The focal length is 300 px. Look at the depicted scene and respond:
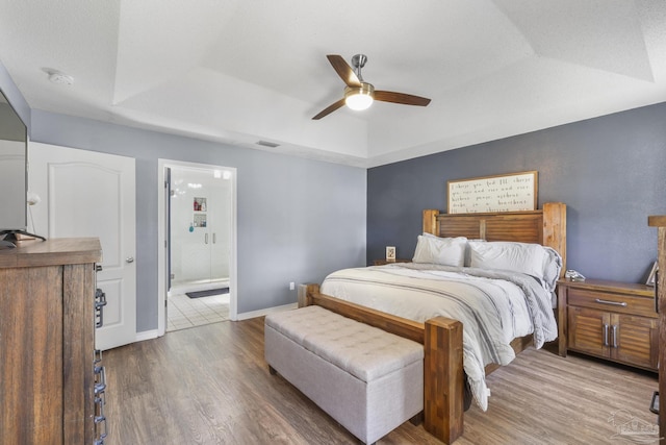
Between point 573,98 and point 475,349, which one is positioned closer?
point 475,349

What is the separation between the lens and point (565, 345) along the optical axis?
2.89 m

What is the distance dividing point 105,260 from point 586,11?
175 inches

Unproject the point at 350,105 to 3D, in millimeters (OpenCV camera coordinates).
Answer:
(146, -991, 2535)

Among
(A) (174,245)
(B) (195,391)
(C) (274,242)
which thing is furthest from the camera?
(A) (174,245)

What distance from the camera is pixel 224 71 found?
118 inches

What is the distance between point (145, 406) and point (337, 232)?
3.53 meters

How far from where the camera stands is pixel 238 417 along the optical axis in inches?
79.2

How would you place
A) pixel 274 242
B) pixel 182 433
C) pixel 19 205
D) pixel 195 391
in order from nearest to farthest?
pixel 19 205, pixel 182 433, pixel 195 391, pixel 274 242

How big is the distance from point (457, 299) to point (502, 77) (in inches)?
88.4

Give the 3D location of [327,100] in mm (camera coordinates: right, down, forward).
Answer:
(-69, -1469, 3598)

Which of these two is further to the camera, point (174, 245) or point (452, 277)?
point (174, 245)

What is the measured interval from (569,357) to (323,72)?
3684 mm

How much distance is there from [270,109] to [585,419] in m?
3.92

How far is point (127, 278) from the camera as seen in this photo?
3.19 m

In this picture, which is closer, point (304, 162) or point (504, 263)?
point (504, 263)

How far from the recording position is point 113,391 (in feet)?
7.52

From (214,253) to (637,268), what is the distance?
6.52m

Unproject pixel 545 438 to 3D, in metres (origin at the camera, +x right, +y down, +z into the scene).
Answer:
(1.29, 1.30, 1.80)

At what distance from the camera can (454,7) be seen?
2047 mm

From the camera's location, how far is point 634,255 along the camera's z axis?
284cm

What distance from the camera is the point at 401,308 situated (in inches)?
89.3

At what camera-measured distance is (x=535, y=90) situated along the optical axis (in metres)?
2.84
